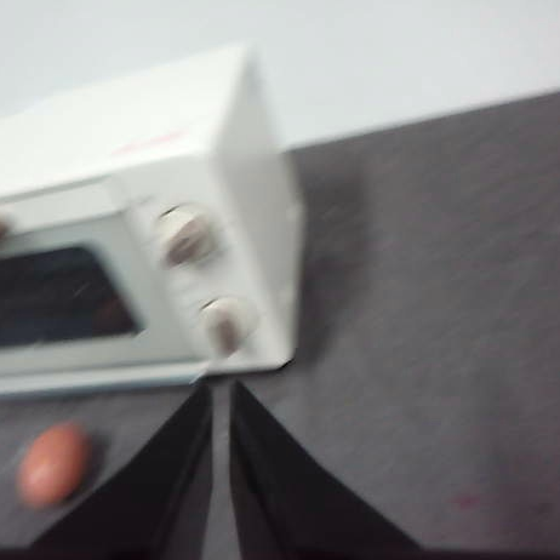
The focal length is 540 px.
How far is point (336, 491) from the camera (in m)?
0.078
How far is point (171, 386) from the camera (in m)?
0.447
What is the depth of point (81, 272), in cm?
37.2
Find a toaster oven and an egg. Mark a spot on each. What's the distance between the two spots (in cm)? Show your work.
Toaster oven: at (102, 236), depth ≈ 34.7 cm
Egg: at (53, 467), depth ≈ 37.6 cm
Gap in the image plane ≈ 16.1 cm
Depth gap = 37.6 - 34.7 = 2.9 cm
Total distance = √(gap in the image plane² + depth gap²) = √(16.1² + 2.9²) = 16.4 cm
